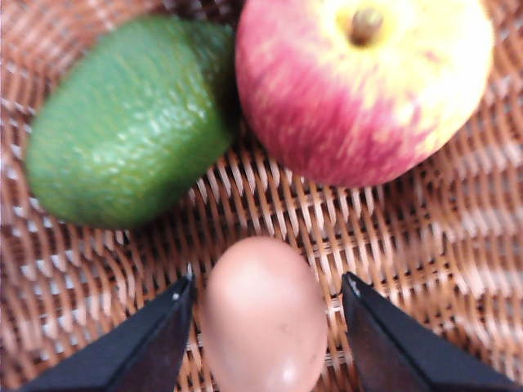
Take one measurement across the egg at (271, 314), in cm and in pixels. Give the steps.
Actual size ≈ 4.3 cm
Endpoints: (200, 314), (324, 314)
Size in the image = 324 - 200 = 124 px
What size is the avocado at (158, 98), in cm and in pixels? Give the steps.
Actual size ≈ 8.3 cm
Endpoints: (51, 213), (226, 26)
Size in the image = √((226 - 51)² + (213 - 26)²) = 256 px
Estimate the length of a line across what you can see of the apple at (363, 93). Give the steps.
Actual size ≈ 6.2 cm
Endpoints: (239, 93), (482, 93)
Size in the image = 482 - 239 = 243 px
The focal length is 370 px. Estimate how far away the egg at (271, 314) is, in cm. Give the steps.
Distance from the camera = focal length × actual size / size in the image = 370 × 4.3 / 124 = 12.8 cm
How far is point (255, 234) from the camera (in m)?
0.155
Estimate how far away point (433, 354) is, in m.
0.078
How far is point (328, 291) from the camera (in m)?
0.152
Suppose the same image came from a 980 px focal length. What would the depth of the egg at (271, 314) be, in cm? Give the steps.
Distance from the camera = focal length × actual size / size in the image = 980 × 4.3 / 124 = 34.0 cm
